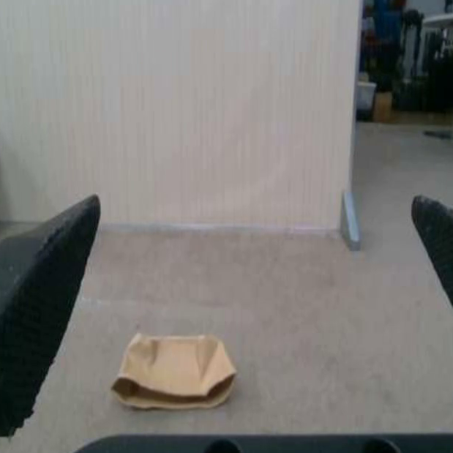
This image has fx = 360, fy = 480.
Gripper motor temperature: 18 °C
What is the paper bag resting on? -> The floor
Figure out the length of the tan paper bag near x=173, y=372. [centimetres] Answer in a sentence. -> I'd put the tan paper bag near x=173, y=372 at 18.1 cm.
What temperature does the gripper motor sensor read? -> 18 °C
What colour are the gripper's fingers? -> The gripper's fingers are black.
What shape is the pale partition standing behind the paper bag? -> It is a flat, upright panel with a straight vertical edge.
